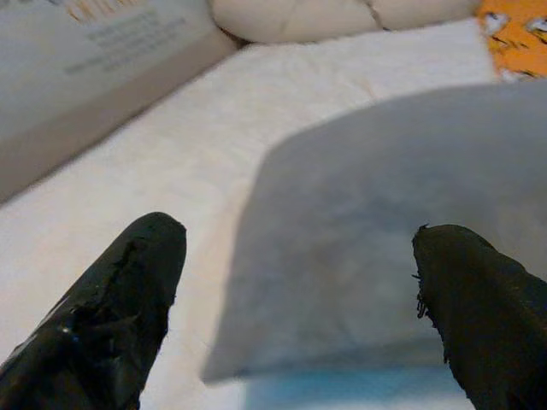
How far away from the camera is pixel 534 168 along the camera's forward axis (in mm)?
176

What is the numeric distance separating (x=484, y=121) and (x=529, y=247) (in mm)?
78

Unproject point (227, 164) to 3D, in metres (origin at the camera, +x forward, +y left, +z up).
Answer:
(0.535, 0.073, 0.060)

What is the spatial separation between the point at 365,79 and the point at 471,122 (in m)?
0.531

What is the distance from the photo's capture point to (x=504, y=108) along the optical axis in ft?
0.678

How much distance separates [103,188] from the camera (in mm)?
554

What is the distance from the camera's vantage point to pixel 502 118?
0.200 metres

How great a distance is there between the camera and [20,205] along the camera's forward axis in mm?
561

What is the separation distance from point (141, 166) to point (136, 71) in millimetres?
321

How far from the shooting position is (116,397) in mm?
61

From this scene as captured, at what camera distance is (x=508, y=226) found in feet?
0.561

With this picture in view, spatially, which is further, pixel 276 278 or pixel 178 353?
pixel 178 353

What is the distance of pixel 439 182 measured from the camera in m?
0.186

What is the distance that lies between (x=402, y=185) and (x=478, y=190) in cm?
3.7

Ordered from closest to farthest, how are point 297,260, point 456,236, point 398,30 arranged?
point 456,236, point 297,260, point 398,30

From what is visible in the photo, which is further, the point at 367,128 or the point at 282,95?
the point at 282,95

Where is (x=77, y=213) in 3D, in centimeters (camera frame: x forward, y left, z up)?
(50.9, 29.3, -1.5)

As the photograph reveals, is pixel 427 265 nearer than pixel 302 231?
Yes

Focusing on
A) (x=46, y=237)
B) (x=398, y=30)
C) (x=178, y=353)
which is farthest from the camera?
(x=398, y=30)

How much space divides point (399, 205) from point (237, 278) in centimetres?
11.2

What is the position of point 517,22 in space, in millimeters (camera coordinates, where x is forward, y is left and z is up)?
(731, -513, 384)

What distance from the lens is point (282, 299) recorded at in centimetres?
19.7

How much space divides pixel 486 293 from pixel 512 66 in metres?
0.681
